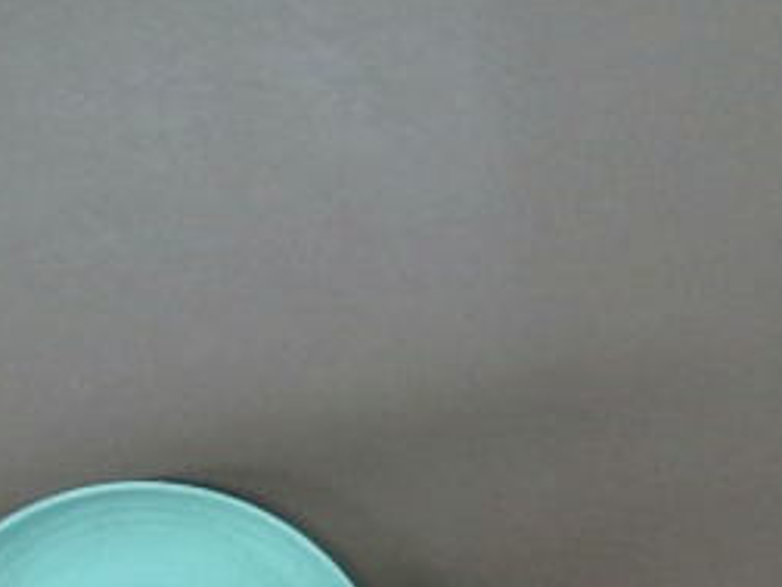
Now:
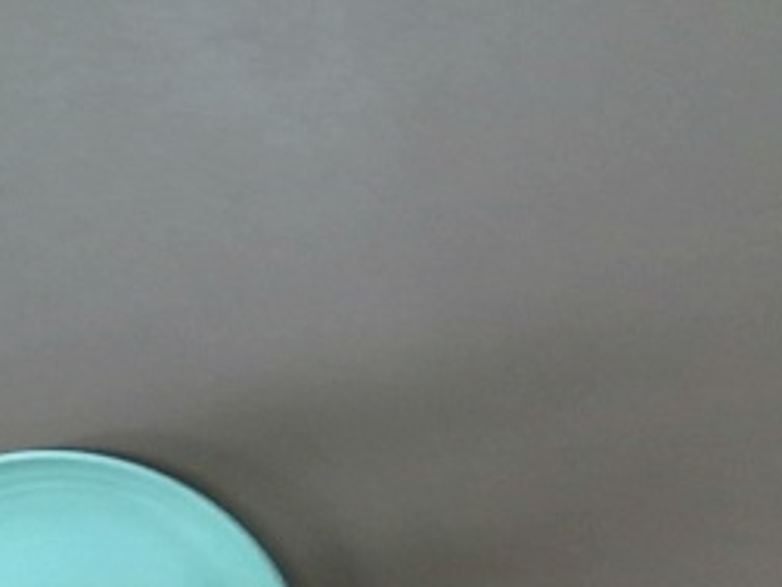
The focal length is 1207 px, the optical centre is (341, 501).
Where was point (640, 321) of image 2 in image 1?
[742, 380]
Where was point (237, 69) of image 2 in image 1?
[360, 113]
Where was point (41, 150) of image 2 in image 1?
[161, 183]
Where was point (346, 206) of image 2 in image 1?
[458, 253]
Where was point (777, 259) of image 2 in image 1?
out of view
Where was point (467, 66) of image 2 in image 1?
[586, 121]
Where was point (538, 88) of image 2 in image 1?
[655, 146]
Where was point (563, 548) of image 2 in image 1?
out of view
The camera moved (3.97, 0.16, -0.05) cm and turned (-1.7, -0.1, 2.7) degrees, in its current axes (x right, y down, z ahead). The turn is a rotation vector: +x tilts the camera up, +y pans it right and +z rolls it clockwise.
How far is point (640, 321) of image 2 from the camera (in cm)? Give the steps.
In image 1: (742, 380)
Lens distortion: small
With the camera's turn undone = (742, 380) rotated by (1.7, 0.1, -2.7) degrees = (739, 325)
Shift in x = 739 − 640 = 99 px
Pixels from centre = 739 − 341 = 398 px
Depth = (focal length × move right − pixels from centre × move ahead) ÷ shift = (1207 × 3.97 − 398 × (-0.05)) ÷ 99 = (4791.79 − (-19.9)) ÷ 99 = 4811.69 ÷ 99 = 48.6 cm
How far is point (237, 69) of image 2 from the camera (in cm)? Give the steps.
In image 1: (360, 113)
Lens distortion: small
With the camera's turn undone = (360, 113) rotated by (1.7, 0.1, -2.7) degrees = (343, 73)
Shift in x = 343 − 237 = 106 px
Pixels from centre = 343 − 341 = 2 px
Depth = (focal length × move right − pixels from centre × move ahead) ÷ shift = (1207 × 3.97 − 2 × (-0.05)) ÷ 106 = (4791.79 − (-0.1)) ÷ 106 = 4791.89 ÷ 106 = 45.2 cm
